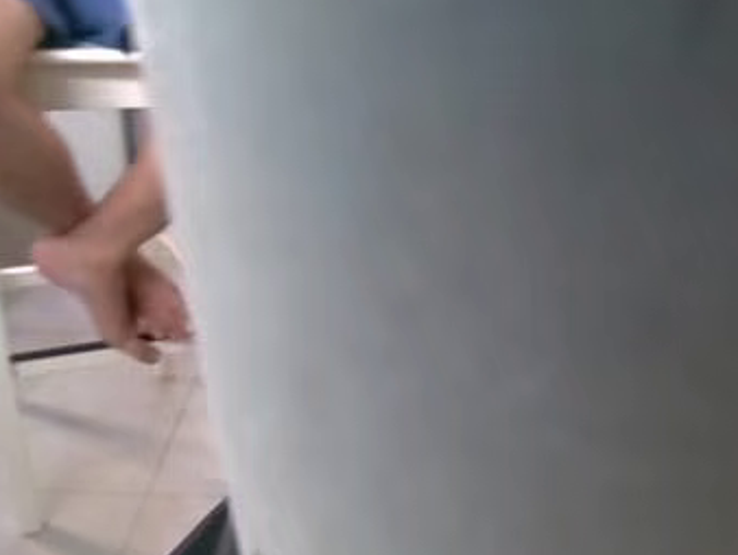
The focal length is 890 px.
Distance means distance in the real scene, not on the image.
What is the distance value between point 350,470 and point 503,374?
12 millimetres

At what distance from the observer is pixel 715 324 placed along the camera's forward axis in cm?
4.3

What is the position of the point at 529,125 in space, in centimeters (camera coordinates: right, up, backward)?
(0.8, 0.7, -4.2)

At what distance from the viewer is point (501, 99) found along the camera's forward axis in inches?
1.67

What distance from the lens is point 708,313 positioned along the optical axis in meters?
0.04

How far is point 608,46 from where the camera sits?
41mm

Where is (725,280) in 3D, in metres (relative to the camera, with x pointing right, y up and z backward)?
(0.018, 0.000, -0.042)

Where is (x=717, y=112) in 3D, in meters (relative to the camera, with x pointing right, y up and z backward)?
(0.016, 0.008, -0.040)

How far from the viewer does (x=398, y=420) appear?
4.9 centimetres

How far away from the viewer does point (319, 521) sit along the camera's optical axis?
54 millimetres

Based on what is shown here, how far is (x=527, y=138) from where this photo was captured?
0.04 metres

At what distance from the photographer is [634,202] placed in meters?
0.04

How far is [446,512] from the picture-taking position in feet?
0.16

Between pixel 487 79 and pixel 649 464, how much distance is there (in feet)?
0.07
